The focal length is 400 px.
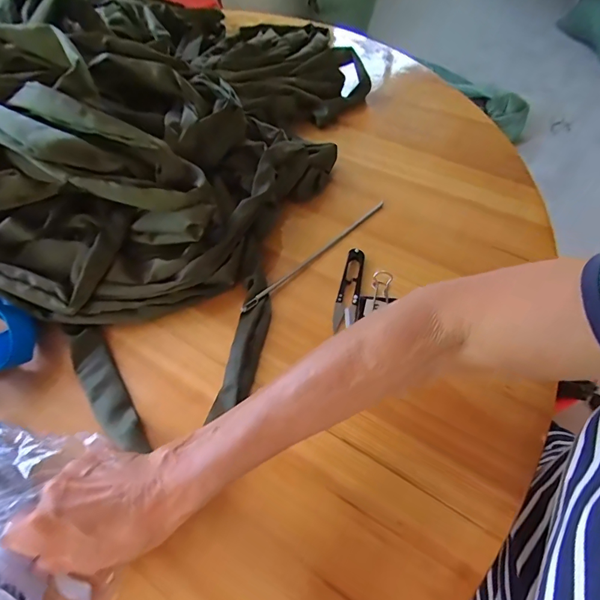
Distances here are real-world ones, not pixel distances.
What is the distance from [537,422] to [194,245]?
1.126 ft

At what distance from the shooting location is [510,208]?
0.472 meters

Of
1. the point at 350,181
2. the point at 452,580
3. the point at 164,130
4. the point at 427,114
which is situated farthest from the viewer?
the point at 427,114

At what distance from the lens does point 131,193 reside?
14.70 inches

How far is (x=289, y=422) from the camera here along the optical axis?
0.854 feet

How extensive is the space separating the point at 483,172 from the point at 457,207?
7.5cm

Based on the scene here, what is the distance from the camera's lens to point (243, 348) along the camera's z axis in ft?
1.207

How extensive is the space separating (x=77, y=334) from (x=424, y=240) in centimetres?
37.3

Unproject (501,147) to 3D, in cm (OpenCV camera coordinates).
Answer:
(26.8, -20.3, 53.8)

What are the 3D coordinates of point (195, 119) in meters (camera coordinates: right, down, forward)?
(-0.112, -0.194, 0.435)

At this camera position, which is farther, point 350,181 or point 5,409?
point 350,181

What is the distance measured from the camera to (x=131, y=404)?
358 millimetres

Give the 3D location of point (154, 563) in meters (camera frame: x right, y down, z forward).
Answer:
(-0.104, 0.189, 0.290)

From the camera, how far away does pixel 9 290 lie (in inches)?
14.52

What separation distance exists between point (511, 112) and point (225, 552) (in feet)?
5.900

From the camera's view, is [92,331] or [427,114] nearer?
[92,331]

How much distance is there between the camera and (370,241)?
454mm

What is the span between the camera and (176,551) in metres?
0.294

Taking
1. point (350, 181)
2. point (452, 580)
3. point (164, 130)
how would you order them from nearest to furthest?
point (452, 580)
point (164, 130)
point (350, 181)

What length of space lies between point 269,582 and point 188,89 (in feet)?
1.549

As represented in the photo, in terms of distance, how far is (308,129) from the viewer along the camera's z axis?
1.916 ft

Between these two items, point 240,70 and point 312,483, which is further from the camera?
point 240,70

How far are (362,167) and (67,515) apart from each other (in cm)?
48.6
